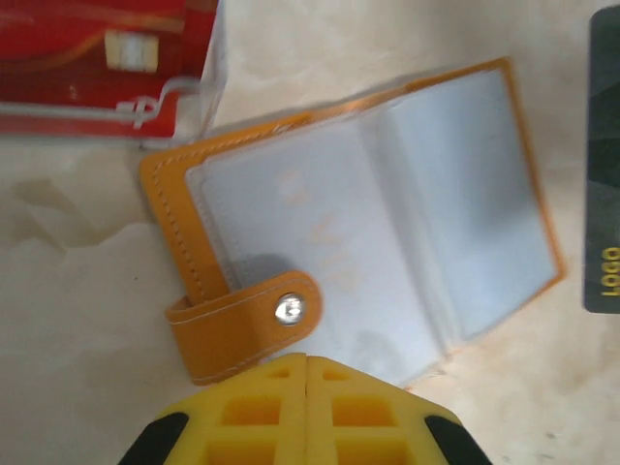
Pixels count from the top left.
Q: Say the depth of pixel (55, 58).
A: 3.2 in.
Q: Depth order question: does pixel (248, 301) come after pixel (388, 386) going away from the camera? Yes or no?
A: Yes.
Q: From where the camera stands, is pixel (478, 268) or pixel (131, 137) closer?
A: Pixel (131, 137).
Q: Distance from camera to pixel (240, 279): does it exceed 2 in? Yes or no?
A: Yes.
